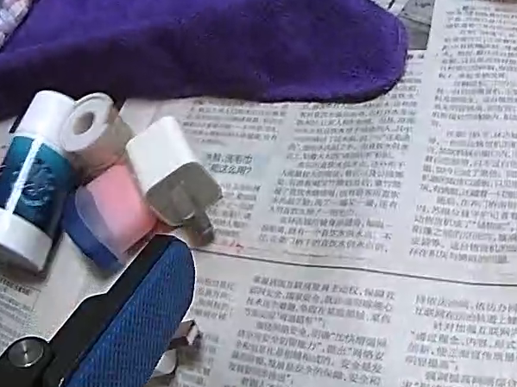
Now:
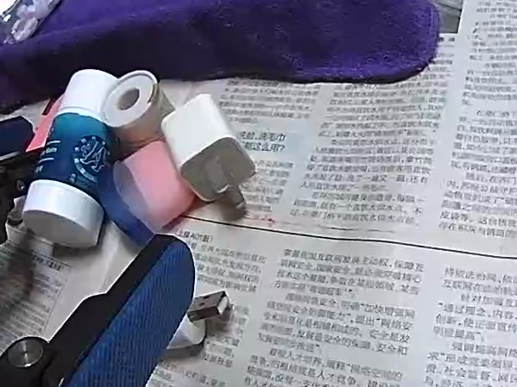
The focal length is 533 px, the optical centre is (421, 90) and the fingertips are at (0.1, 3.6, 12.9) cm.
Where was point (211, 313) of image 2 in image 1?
[181, 343]
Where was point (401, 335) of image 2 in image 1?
[374, 365]
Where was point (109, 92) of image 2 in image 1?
[66, 115]
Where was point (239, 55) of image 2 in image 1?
[205, 73]
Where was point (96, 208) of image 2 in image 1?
[42, 238]
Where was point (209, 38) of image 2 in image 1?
[173, 56]
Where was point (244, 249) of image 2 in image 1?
[213, 276]
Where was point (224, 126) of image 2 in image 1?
[189, 149]
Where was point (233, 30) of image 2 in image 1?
[197, 48]
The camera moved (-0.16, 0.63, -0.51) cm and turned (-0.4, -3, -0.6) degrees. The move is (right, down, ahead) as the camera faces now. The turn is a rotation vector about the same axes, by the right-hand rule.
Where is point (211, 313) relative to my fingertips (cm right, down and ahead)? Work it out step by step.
In image 1: (181, 343)
Lens distortion: too large to triangulate
Depth ≈ 15.5 cm
Right of the camera ≈ -6.9 cm
Down from the camera ≈ 7.4 cm
From the fingertips = (right, down, depth) - fingertips = (-6.9, 7.4, 15.5) - (0.1, 3.6, 12.9) = (-7.0, 3.8, 2.6) cm
Between the fingers? no
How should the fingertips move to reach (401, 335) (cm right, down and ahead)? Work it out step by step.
In image 1: (374, 365)
Lens distortion: too large to triangulate
Depth ≈ 14.9 cm
Right of the camera ≈ -0.6 cm
Down from the camera ≈ 7.4 cm
From the fingertips = (right, down, depth) - fingertips = (-0.6, 7.4, 14.9) - (0.1, 3.6, 12.9) = (-0.7, 3.8, 2.0) cm
Between the fingers? no
